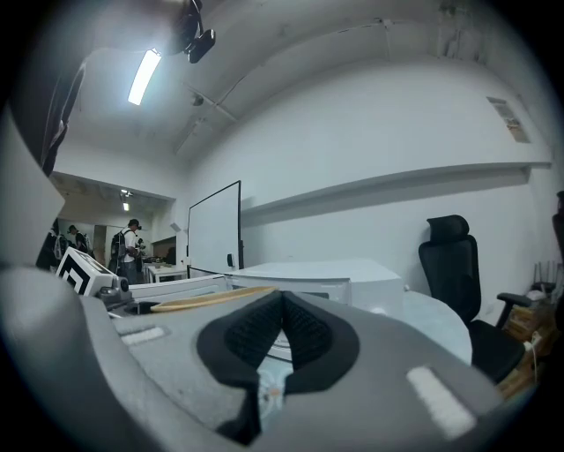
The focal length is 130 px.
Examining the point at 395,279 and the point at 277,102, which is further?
the point at 277,102

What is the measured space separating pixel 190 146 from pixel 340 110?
266.9 centimetres

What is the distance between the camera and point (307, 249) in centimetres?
111.0

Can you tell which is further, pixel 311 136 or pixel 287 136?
pixel 287 136

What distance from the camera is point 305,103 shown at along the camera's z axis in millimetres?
1118

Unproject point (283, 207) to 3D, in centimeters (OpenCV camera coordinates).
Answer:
(0.7, -16.2, 127.5)

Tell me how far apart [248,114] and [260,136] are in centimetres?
68.4

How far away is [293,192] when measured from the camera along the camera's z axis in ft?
3.539

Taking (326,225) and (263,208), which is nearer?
(326,225)

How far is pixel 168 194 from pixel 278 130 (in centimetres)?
238.4

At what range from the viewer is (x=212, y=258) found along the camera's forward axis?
1.320 meters

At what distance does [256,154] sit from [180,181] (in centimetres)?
205.9

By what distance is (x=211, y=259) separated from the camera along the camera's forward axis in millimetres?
1338

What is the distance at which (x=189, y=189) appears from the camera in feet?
7.480

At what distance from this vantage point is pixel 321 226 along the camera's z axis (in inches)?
42.16

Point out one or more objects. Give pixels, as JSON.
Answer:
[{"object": "black chair", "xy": [454, 264]}, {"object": "microwave", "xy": [316, 272]}]

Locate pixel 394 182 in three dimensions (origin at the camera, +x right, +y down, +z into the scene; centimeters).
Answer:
(82.9, -31.4, 79.3)

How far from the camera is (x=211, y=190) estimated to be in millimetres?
1797
